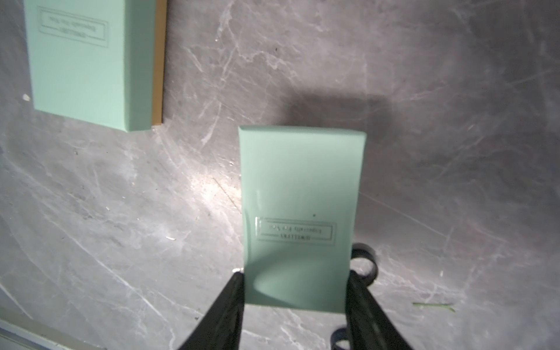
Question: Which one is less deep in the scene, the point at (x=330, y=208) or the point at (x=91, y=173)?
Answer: point at (x=330, y=208)

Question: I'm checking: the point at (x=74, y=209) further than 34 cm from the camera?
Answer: nope

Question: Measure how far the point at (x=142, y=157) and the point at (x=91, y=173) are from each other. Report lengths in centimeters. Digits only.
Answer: 4.2

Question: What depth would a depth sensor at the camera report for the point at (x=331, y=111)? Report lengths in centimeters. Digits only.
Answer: 11.2

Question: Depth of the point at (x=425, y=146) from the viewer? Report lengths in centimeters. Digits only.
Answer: 11.1

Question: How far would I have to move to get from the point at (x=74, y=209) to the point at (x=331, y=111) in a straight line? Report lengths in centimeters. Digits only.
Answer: 19.3

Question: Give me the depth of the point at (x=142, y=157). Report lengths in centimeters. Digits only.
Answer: 13.0

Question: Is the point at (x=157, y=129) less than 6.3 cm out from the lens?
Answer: nope

